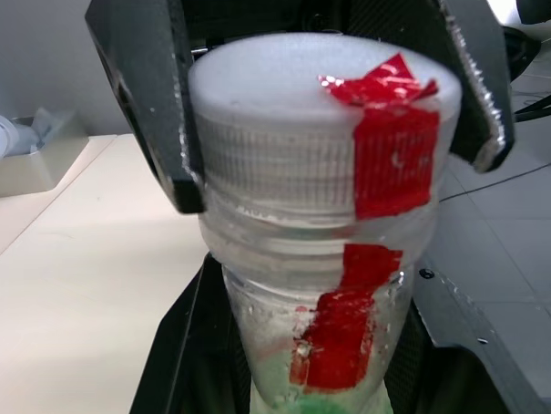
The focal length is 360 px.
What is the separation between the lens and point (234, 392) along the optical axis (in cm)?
6.0

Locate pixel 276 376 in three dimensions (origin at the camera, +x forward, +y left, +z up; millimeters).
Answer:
(61, 0, -29)

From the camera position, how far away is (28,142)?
457 millimetres

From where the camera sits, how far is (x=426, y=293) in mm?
63

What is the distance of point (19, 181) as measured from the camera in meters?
0.438

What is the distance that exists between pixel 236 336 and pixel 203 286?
0.037 ft

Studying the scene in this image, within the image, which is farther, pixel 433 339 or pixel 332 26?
pixel 332 26

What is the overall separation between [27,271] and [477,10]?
15.32 inches

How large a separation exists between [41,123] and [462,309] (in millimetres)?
655

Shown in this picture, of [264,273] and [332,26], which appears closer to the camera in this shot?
[264,273]

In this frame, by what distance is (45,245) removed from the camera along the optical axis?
14.11 inches

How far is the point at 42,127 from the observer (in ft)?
1.812

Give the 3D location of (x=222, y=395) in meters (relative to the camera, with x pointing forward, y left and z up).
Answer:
(0.060, 0.009, -0.031)

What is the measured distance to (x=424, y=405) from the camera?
0.201 feet

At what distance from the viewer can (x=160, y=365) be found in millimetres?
57

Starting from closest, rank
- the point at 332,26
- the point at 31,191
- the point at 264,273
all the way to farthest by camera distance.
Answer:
1. the point at 264,273
2. the point at 332,26
3. the point at 31,191

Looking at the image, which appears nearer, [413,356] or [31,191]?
[413,356]

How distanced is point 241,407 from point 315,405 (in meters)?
0.013

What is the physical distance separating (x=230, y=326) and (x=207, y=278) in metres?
0.012

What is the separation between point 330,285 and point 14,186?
1.682 feet

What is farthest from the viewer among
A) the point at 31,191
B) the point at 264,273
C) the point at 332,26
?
the point at 31,191

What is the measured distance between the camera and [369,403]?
2.56 inches

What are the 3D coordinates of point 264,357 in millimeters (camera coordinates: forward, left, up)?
(60, 2, -25)
